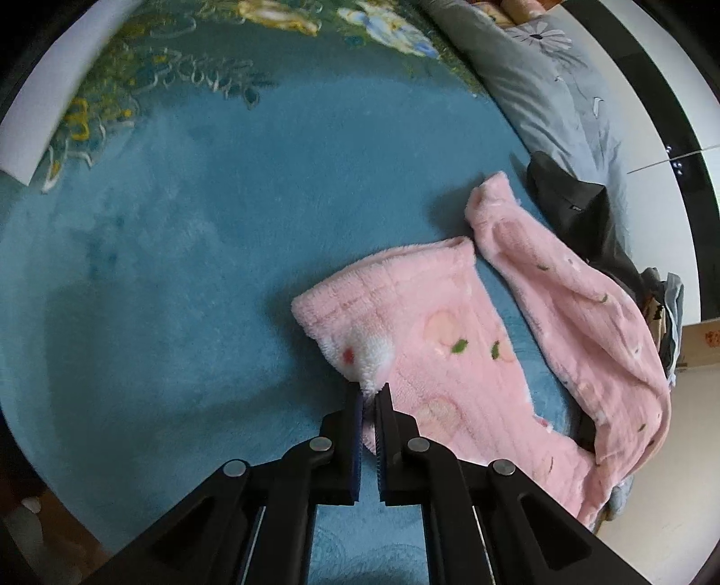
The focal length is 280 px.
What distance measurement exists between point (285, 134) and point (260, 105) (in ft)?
0.113

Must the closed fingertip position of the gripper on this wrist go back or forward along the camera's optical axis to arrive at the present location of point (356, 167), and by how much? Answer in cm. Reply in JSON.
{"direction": "forward", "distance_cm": 4.9}

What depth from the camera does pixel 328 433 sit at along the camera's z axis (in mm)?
82

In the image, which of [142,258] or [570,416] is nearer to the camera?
[142,258]

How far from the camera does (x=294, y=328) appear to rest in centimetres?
14.2

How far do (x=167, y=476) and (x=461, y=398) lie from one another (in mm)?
165

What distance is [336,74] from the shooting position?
0.614 ft

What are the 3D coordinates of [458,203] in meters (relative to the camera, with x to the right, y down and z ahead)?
(0.090, -0.100, 0.229)

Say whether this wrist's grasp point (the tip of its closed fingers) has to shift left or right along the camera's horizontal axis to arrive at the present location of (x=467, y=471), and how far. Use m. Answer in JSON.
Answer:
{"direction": "right", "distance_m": 0.030}

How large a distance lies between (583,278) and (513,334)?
0.109m

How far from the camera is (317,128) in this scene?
0.553 ft

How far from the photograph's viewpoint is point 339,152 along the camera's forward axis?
17.4 cm

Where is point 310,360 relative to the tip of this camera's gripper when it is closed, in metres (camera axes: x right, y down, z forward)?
(-0.026, -0.009, 0.013)

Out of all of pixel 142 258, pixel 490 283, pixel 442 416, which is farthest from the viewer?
pixel 490 283

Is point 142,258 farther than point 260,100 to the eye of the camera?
No

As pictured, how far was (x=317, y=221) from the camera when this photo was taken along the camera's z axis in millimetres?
158

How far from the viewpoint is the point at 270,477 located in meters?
0.062

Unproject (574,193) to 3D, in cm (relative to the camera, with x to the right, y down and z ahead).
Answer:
(32.3, -18.0, 29.7)

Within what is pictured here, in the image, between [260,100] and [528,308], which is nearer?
[260,100]

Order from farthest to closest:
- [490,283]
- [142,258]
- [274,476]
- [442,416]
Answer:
[490,283], [442,416], [142,258], [274,476]

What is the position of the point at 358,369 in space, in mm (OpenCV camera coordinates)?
(-1, 24, 114)

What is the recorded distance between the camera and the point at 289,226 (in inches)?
5.85

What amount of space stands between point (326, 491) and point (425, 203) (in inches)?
8.13

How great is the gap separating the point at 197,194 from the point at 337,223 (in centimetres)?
8.6

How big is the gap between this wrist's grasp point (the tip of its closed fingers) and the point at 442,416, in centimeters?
5.1

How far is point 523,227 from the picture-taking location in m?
0.205

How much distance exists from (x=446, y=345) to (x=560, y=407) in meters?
0.239
